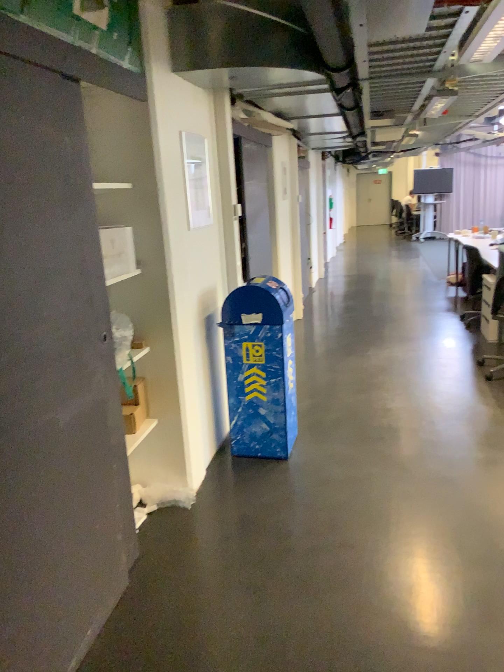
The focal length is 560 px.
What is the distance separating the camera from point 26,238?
1694 millimetres

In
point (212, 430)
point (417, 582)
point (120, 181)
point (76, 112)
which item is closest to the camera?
point (76, 112)

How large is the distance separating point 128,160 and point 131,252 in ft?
1.40

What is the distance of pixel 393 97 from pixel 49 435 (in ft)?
9.56

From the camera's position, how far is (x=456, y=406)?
4016 mm

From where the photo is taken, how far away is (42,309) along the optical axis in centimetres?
179

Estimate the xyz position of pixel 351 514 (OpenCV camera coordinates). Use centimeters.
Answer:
(50, 92, 278)

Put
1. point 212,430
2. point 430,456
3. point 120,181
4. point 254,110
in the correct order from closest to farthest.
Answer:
point 120,181 → point 430,456 → point 212,430 → point 254,110

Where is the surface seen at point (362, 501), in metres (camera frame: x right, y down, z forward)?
(0.58, 0.89, 2.89)

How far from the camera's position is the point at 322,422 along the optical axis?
390 centimetres

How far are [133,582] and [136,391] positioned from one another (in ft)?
2.94

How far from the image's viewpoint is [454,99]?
3.75 metres

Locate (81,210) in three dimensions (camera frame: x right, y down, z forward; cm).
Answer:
(-62, -43, 204)

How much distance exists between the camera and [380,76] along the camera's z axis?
2.81 metres

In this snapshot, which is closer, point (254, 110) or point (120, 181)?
point (120, 181)

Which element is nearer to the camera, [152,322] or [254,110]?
[152,322]

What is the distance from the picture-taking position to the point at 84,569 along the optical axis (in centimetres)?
203

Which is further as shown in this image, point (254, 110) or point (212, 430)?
point (254, 110)

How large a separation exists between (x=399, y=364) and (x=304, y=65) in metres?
2.81

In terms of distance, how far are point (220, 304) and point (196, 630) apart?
171cm

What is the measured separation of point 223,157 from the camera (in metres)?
3.72

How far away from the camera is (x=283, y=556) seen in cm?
249

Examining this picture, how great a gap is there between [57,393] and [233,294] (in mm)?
1499
